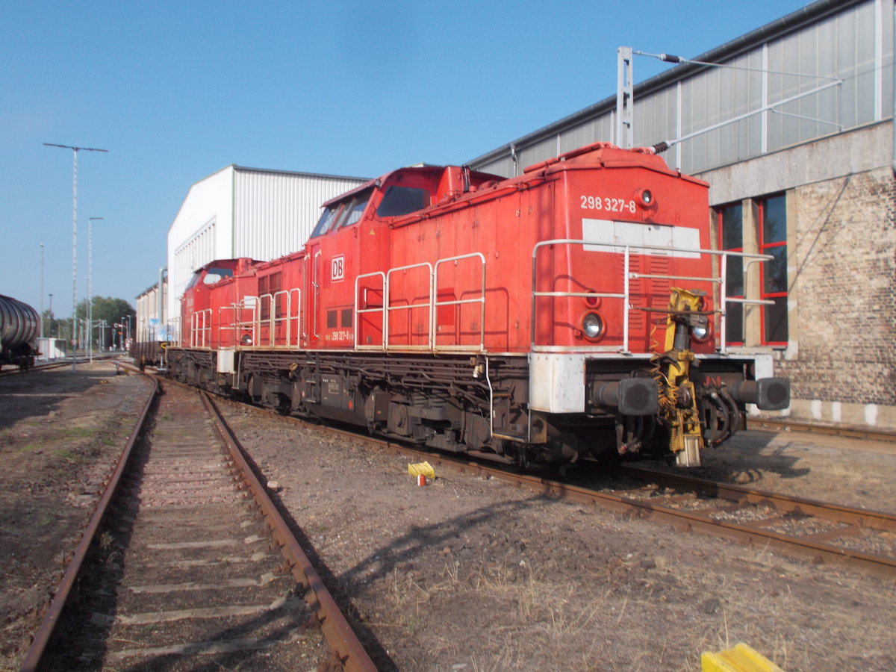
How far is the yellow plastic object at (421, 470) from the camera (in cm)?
735.5
